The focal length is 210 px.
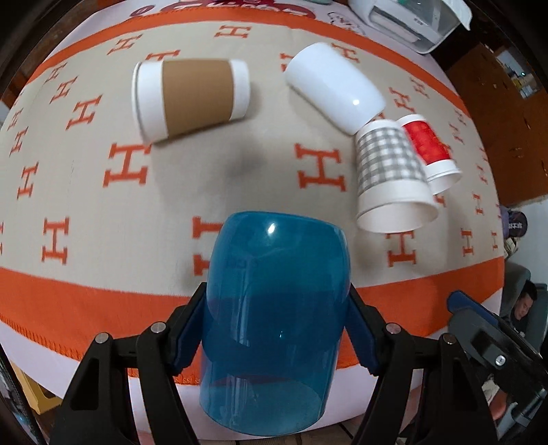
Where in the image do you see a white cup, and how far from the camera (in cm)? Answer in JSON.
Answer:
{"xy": [336, 89], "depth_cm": 15.0}

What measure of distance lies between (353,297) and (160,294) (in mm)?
132

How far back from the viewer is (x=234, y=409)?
2.77 inches

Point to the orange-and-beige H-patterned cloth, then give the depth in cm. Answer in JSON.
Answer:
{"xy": [136, 205], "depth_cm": 14.2}

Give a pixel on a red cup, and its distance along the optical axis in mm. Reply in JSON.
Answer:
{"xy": [427, 147], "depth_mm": 149}

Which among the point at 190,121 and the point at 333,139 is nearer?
the point at 190,121

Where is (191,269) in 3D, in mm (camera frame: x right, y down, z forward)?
(-60, 27, 145)

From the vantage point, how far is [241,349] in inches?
2.99

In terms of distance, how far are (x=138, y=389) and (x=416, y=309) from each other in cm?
29.0

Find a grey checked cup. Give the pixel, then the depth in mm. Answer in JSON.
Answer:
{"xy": [390, 174], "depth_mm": 128}

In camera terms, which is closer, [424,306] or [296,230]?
[296,230]

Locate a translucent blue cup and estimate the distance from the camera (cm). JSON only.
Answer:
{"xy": [274, 308], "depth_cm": 7.7}

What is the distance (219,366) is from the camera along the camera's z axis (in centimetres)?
7.7

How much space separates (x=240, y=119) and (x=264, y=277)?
0.502 feet

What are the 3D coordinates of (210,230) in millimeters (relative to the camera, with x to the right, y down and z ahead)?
(-46, -1, 152)

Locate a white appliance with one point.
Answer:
(411, 20)

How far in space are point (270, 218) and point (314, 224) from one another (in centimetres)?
1.9

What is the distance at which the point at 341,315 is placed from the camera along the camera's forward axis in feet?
0.298

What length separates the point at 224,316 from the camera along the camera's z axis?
80 millimetres

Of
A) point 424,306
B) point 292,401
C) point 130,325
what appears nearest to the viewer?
point 292,401

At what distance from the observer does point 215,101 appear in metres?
0.125

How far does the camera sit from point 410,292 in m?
0.183

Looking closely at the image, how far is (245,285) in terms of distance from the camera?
79mm
